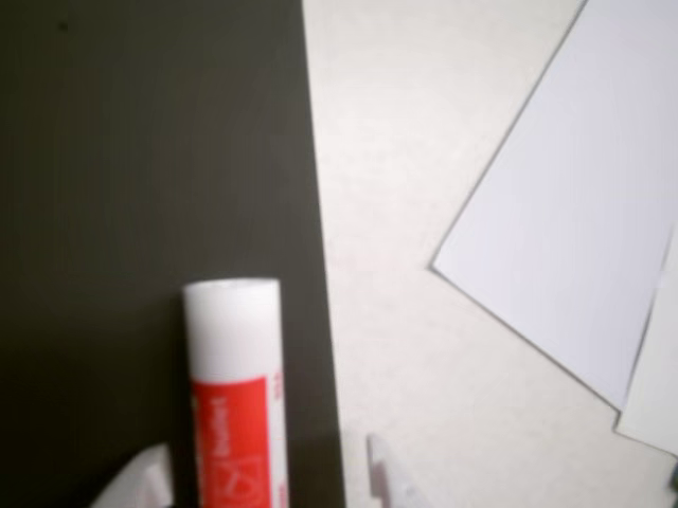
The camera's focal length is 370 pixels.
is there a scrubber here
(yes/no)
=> No.
Could you estimate how far point (188, 487) is from the camera? (in cm)
=> About 7.9 cm.
